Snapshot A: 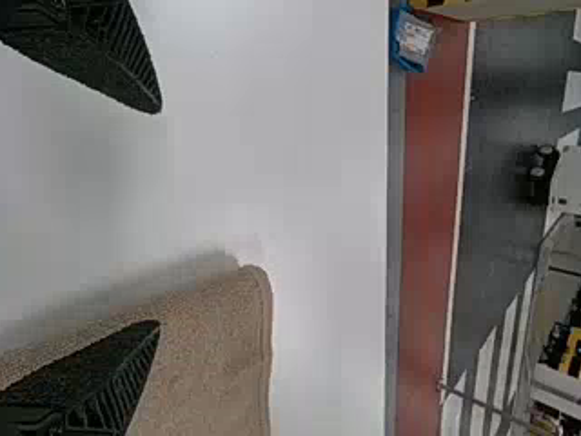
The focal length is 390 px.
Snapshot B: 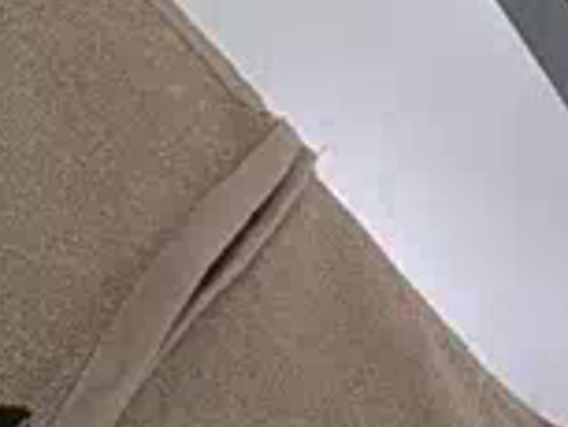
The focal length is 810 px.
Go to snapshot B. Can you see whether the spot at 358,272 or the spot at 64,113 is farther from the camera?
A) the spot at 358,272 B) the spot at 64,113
A
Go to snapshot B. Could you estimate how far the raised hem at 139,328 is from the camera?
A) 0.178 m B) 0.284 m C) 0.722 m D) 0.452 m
B
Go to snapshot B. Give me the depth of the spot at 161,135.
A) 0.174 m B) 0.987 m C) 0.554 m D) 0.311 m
D
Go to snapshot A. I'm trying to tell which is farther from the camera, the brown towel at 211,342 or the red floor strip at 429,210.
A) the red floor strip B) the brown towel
A
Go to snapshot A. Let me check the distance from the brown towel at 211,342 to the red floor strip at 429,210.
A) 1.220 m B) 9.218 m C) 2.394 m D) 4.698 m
C
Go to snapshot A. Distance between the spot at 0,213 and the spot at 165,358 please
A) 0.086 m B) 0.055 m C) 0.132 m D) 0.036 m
C
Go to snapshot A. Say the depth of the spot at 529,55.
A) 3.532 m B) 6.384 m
A
